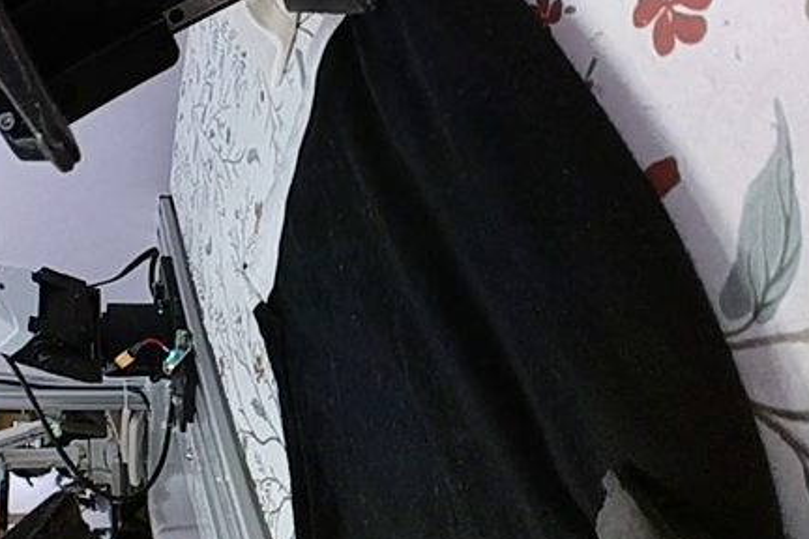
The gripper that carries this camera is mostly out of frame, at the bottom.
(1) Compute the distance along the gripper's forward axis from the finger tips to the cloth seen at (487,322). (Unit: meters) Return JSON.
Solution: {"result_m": 0.05}
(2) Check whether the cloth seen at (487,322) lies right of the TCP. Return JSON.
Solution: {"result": true}
